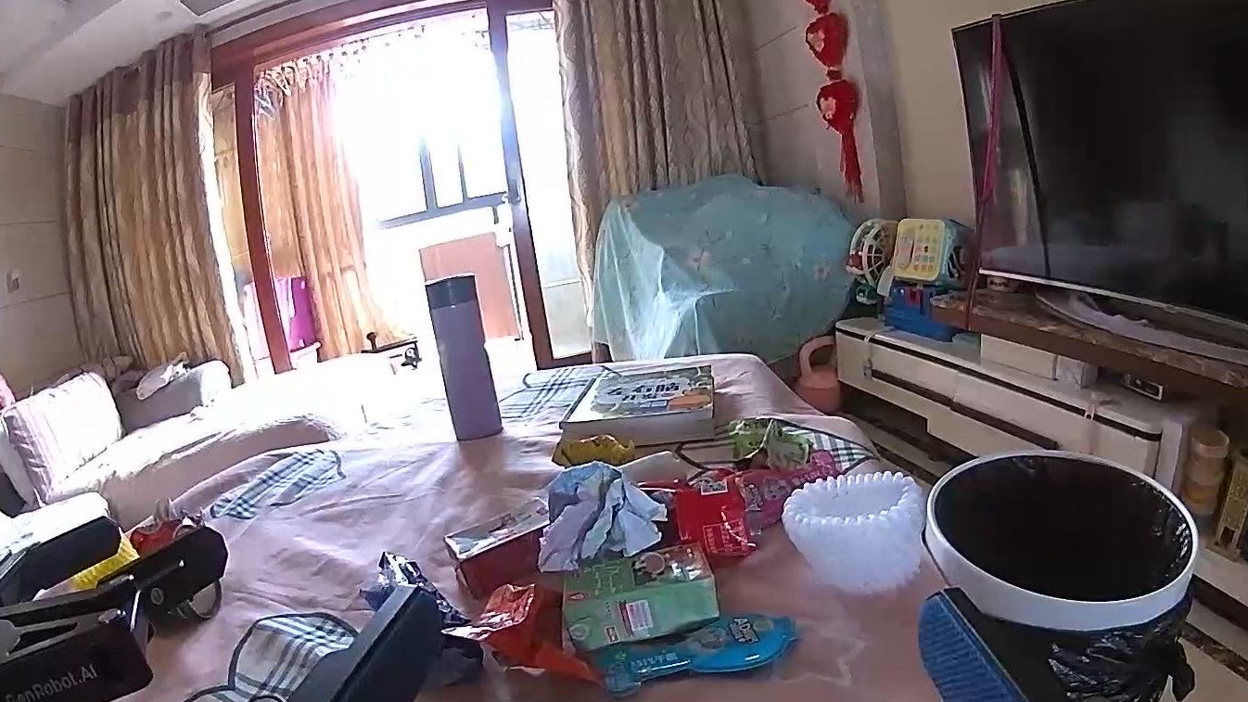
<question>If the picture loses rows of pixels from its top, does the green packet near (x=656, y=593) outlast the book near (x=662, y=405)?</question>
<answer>yes</answer>
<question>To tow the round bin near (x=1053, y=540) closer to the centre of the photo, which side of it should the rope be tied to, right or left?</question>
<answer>left</answer>
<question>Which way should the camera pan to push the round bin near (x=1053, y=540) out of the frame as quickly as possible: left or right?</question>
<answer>left</answer>
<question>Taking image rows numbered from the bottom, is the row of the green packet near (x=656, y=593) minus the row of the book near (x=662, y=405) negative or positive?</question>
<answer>negative</answer>
